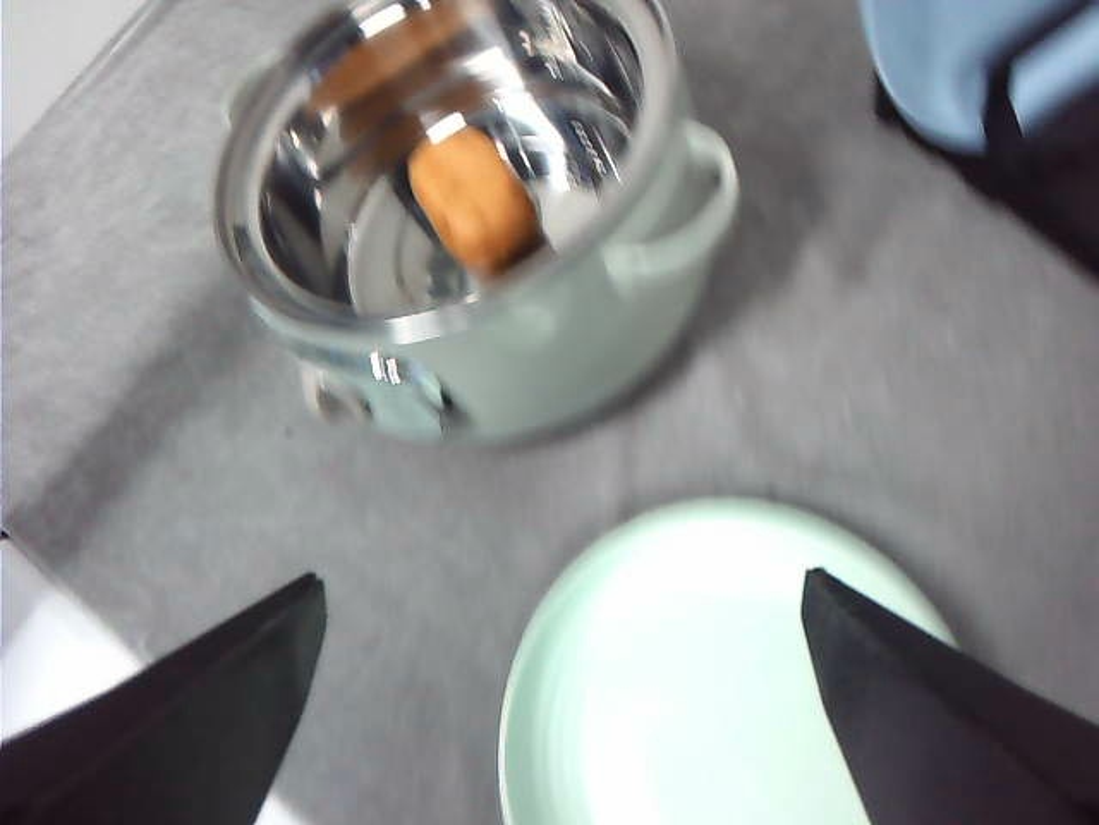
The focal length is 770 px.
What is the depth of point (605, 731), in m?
0.355
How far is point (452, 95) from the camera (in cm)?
46.2
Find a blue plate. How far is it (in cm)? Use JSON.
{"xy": [972, 61], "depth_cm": 39.4}
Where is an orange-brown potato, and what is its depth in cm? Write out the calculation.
Location: (476, 198)
Opposite edges: (432, 226), (512, 173)
Span in the image = sqrt((512 - 432)**2 + (226 - 173)**2) = 96 px
Real span ~ 5.1 cm
Depth = focal length * real span / span in the image = 770 * 5.1 / 96 = 40.9 cm
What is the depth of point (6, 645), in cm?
49.0
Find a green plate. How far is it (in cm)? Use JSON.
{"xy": [722, 688], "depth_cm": 34.8}
